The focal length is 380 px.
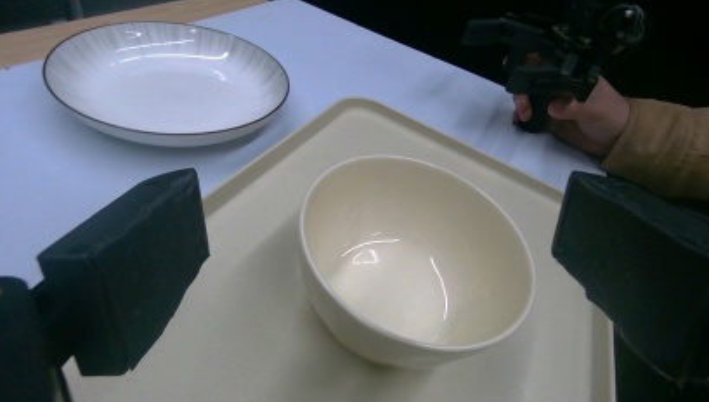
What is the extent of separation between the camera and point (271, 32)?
0.477 meters

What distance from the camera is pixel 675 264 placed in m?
0.061

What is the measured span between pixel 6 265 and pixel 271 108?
0.204 metres

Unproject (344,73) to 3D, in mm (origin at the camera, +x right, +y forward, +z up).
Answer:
(-12, 441, 149)

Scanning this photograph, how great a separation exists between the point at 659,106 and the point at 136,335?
50.1 cm

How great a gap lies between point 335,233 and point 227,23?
0.361 metres

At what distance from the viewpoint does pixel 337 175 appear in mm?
214

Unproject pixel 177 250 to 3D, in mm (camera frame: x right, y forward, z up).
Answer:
(-36, 76, -10)

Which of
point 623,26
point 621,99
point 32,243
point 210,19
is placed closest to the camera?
point 32,243

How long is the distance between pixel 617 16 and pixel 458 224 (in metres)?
0.263

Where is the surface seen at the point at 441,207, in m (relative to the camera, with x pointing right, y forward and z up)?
(0.055, 0.238, -0.004)

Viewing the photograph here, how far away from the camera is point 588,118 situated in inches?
15.17

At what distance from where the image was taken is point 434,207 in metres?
0.240

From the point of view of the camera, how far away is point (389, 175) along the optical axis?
23.4cm

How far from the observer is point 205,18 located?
50.2 cm

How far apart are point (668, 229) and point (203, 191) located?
0.256 m

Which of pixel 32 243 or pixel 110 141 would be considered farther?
pixel 110 141

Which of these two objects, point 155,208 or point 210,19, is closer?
point 155,208

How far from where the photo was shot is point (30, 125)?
0.890 feet

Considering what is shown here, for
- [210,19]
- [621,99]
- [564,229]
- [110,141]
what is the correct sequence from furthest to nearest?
1. [210,19]
2. [621,99]
3. [110,141]
4. [564,229]

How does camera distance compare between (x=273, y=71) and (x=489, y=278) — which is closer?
(x=489, y=278)

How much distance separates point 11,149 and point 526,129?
1.549ft

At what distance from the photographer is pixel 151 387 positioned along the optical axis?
170 mm
